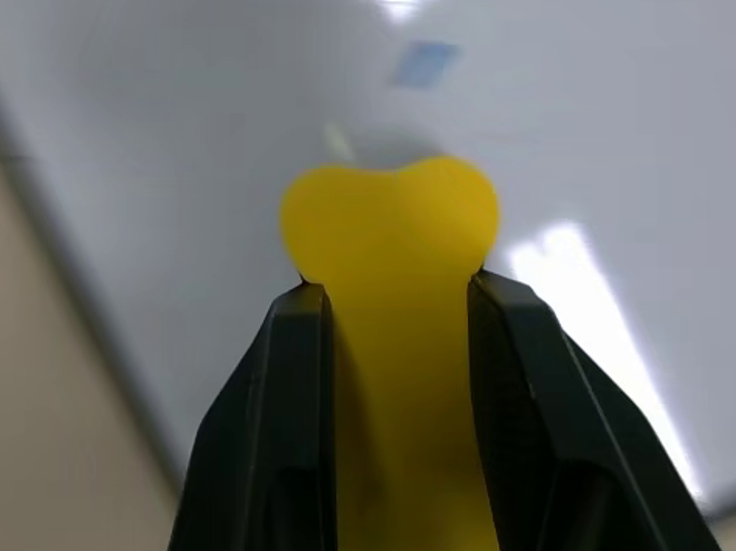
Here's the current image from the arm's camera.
proximity winner the eraser located at (x=388, y=274) vs pixel (x=124, y=406):
eraser located at (x=388, y=274)
Distance (the eraser located at (x=388, y=274), pixel (x=391, y=304)) (inches):
0.2
pixel (x=555, y=367) to pixel (x=414, y=483) dist (inches):
1.2
